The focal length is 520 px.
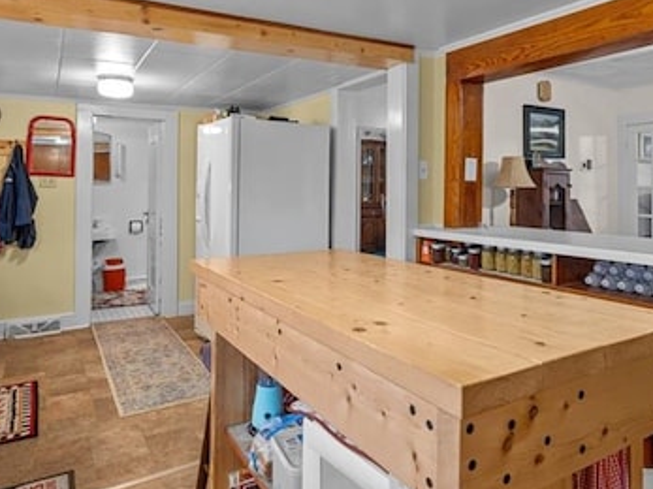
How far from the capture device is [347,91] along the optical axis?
14.0 ft

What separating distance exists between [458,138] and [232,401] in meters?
2.07

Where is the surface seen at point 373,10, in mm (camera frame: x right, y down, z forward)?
(237, -1164, 2440)

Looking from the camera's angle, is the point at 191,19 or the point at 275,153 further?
the point at 275,153

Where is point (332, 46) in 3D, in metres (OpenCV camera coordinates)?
(0.04, -1.14, 2.86)

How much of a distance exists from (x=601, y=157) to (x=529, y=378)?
5.23m

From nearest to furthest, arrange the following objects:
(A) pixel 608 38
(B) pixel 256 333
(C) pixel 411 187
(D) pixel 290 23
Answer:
(B) pixel 256 333
(A) pixel 608 38
(D) pixel 290 23
(C) pixel 411 187

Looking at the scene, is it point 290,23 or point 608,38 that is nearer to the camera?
point 608,38

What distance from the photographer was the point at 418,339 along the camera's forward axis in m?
0.85

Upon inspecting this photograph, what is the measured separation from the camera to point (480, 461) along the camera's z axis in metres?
0.70

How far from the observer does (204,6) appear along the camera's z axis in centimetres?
247

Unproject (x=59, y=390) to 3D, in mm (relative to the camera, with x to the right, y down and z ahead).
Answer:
(-1718, 920, 3625)

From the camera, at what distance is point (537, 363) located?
2.37 feet

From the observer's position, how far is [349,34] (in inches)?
113

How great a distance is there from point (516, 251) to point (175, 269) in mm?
3743

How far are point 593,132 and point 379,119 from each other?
7.53 ft

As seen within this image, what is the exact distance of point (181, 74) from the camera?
3800 millimetres

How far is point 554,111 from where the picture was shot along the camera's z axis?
4624 millimetres

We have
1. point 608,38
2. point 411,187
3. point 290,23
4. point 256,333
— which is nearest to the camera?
point 256,333

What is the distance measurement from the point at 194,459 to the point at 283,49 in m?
2.18

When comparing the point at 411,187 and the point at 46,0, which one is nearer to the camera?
the point at 46,0

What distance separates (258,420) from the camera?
1655 millimetres

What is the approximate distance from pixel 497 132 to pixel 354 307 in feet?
12.1
